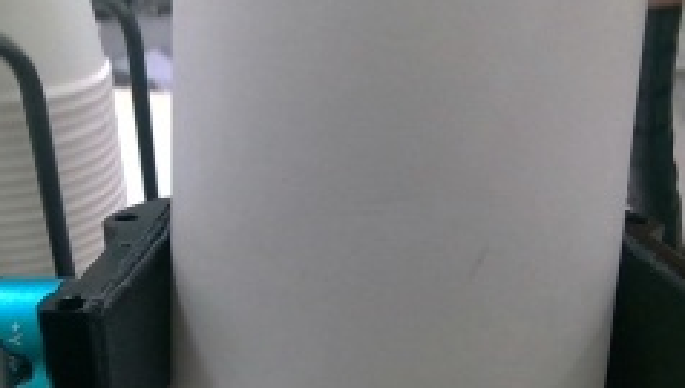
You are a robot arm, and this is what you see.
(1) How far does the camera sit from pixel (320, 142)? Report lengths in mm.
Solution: Roughly 67 millimeters
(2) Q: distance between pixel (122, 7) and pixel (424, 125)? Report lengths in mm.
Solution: Roughly 213 millimeters
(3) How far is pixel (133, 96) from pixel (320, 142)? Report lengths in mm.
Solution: Roughly 208 millimeters
